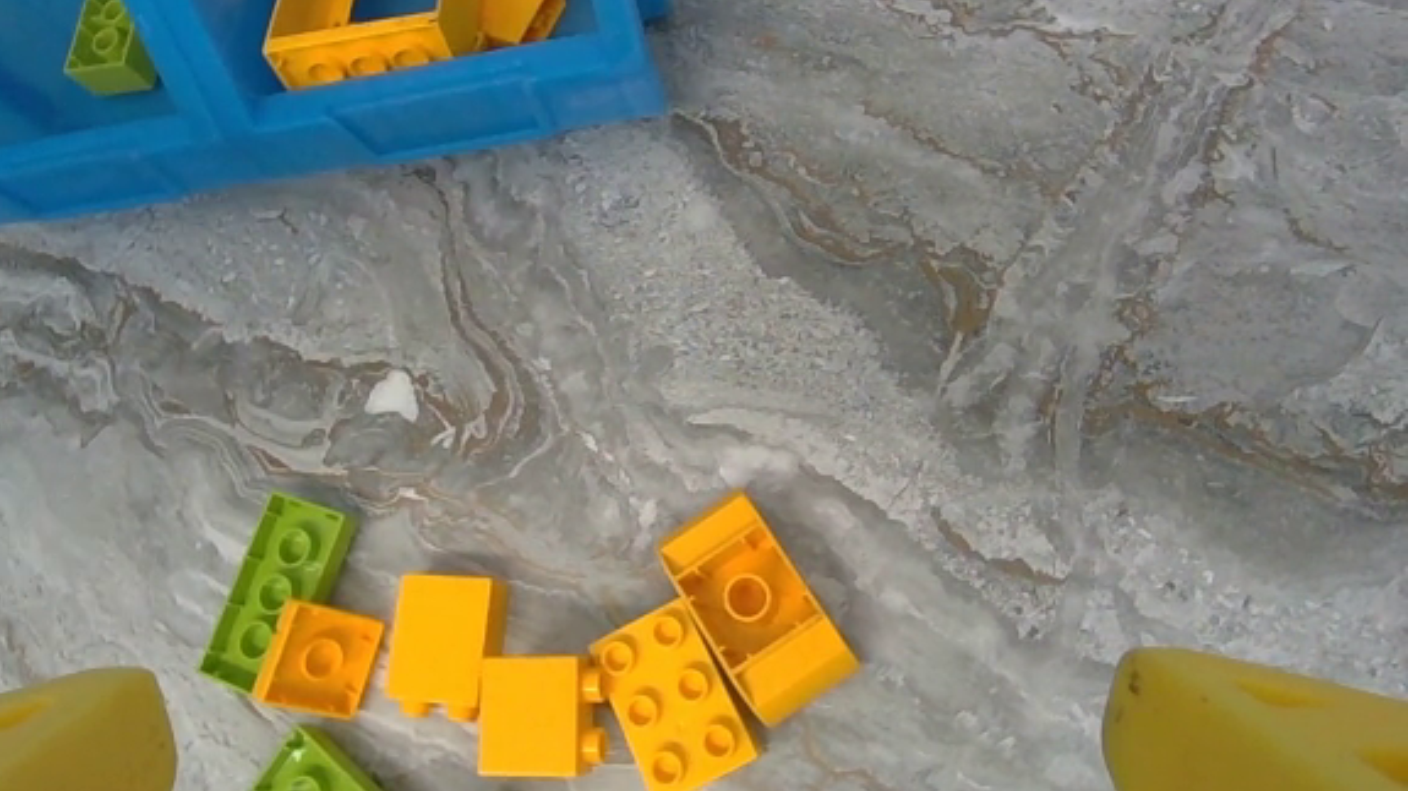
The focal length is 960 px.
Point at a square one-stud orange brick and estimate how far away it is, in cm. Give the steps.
Location: (322, 652)
Edges: (306, 710), (331, 608)
Apparent size = √((331 − 306)² + (710 − 608)²) = 105 px
Physical size ≈ 3.2 cm
Distance from the camera = focal length × physical size / apparent size = 960 × 3.2 / 105 = 29.3 cm
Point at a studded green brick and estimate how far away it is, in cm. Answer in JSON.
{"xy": [111, 64], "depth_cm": 40.9}
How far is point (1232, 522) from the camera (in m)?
0.264
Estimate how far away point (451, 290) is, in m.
0.355
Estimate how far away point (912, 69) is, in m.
0.338
